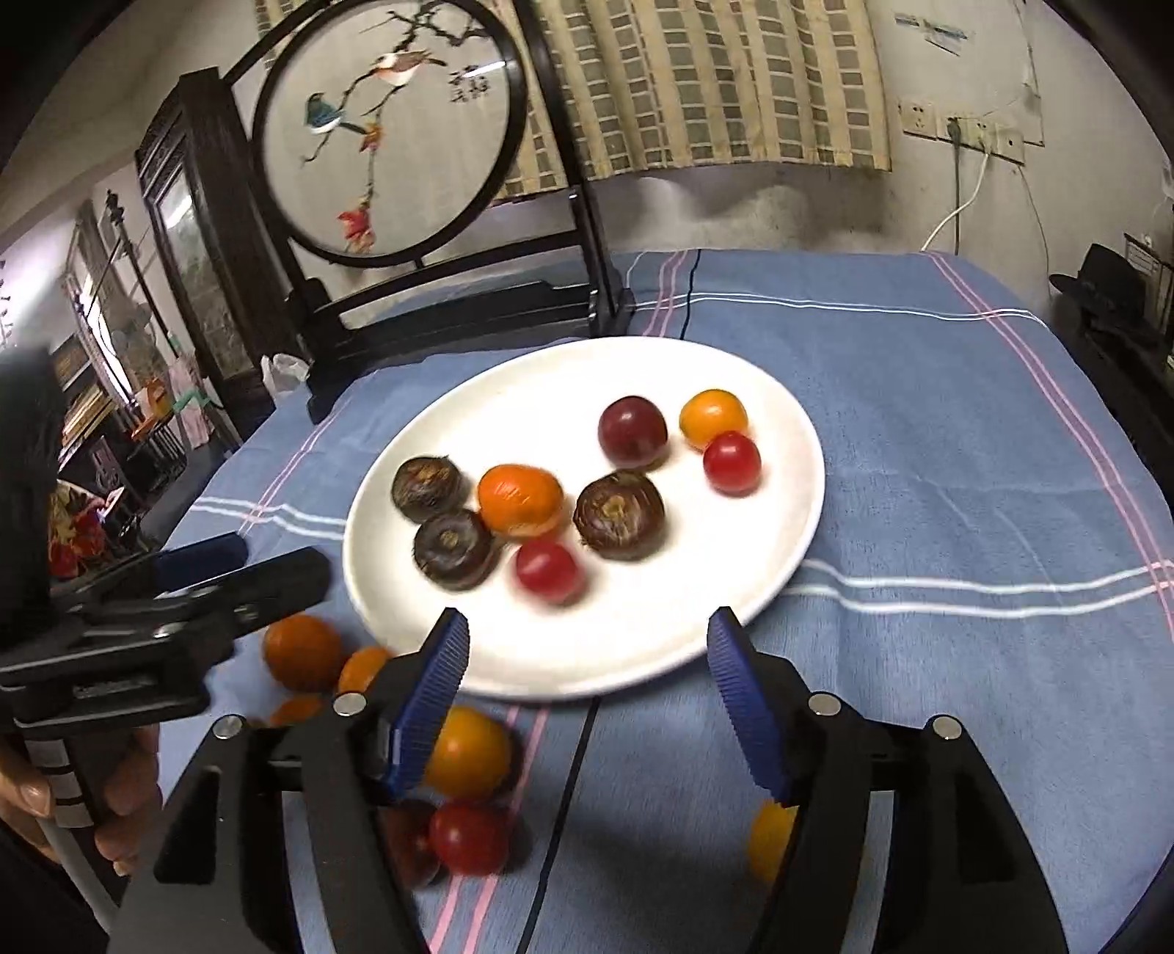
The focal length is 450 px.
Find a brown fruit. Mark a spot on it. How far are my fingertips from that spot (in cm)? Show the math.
Where the fingertips would meet: pixel (593, 624), depth: about 12.9 cm
Brown fruit: pixel (621, 516), depth: about 20.0 cm
Ahead = object depth - fingertip depth = 20.0 - 12.9 = 7.1 cm
Right of the fingertips: about 1.3 cm
Down from the fingertips: about -2.9 cm
Total distance = sqrt(ahead^2 + right^2 + down^2) = sqrt(7.1^2 + 1.3^2 + (-2.9)^2) = 7.8 cm
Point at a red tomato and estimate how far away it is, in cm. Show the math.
Pixel: (547, 569)
Edge pixels: (530, 595), (569, 550)
Size in the image = sqrt((569 - 530)^2 + (595 - 550)^2) = 60 px
Real size: about 2.4 cm
Depth = focal length * real size / size in the image = 450 * 2.4 / 60 = 18.0 cm
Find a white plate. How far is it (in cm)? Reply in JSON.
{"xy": [778, 544], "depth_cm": 17.7}
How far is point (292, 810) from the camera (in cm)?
14.5
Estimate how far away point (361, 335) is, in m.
0.444
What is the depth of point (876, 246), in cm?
74.5
